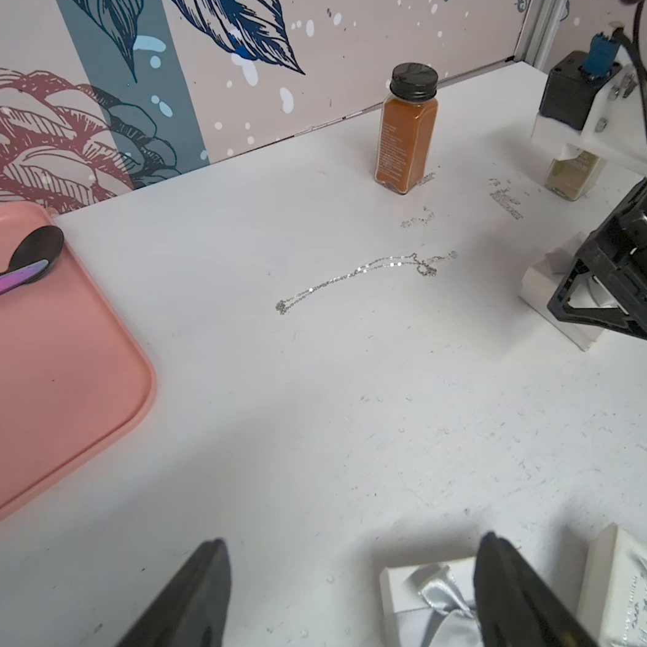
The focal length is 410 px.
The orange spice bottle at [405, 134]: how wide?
Roughly 5.1 cm
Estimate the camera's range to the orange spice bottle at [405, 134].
Roughly 39.4 cm
